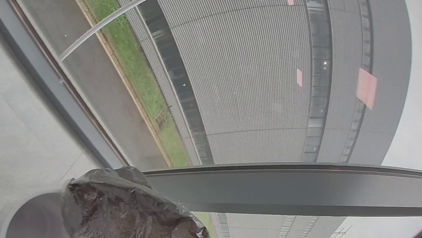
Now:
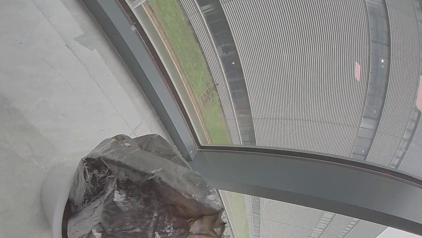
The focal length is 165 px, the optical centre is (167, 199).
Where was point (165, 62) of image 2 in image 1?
[92, 107]
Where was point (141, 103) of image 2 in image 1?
[74, 144]
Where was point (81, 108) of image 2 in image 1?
[22, 156]
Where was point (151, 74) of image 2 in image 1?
[80, 119]
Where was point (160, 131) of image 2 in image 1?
[95, 165]
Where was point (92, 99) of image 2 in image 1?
[31, 148]
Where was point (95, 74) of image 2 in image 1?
[32, 126]
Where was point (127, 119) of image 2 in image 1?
[62, 159]
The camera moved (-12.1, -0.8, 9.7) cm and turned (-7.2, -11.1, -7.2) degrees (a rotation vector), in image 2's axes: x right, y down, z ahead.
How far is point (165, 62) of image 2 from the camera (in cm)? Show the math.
Match in image 1: (92, 107)
Lens distortion: too large to triangulate
Depth by eye ≈ 42.2 cm
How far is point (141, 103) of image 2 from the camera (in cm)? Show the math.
Match in image 1: (74, 144)
Lens distortion: too large to triangulate
Depth by eye ≈ 47.1 cm
